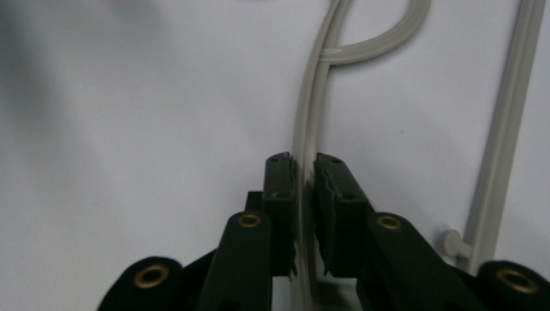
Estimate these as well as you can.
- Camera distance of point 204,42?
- roughly 149 mm
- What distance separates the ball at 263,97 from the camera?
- I can't answer that: there isn't a ball in the photo.
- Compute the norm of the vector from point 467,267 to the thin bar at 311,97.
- roughly 87 mm
